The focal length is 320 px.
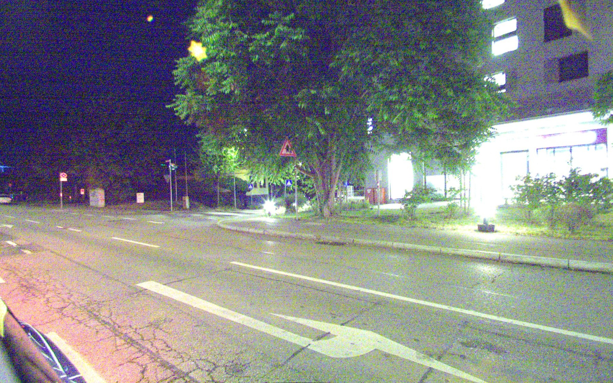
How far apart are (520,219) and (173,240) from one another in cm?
1114

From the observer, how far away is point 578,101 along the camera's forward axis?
16.1 m

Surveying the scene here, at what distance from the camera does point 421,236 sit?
27.0 ft

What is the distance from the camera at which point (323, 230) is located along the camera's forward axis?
32.1 ft

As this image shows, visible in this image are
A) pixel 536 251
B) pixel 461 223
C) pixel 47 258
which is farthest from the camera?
pixel 461 223

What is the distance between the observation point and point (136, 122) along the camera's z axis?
95.7 feet

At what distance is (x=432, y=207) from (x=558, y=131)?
7.57m

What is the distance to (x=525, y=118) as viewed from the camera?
50.4 feet

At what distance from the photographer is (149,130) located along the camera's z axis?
3055 centimetres

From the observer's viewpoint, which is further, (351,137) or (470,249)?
(351,137)

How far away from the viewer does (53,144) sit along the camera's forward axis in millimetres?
38827

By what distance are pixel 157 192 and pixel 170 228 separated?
34.8 metres

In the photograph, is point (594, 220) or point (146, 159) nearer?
point (594, 220)

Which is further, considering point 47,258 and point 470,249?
point 47,258

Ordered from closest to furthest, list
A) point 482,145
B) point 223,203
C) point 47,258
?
point 47,258, point 482,145, point 223,203

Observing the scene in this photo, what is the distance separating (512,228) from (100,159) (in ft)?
100

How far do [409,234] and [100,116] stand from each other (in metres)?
30.5

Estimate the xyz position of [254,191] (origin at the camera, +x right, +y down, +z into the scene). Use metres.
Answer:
(-6.73, 0.11, 45.34)

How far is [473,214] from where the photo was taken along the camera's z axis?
12261 millimetres

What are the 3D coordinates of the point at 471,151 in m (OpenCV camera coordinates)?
(5.44, -1.23, 10.24)

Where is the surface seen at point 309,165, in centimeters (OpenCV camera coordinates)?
(34, -107, 1384)

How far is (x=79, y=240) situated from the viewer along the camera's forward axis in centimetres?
965

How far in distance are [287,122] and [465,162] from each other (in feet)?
19.6
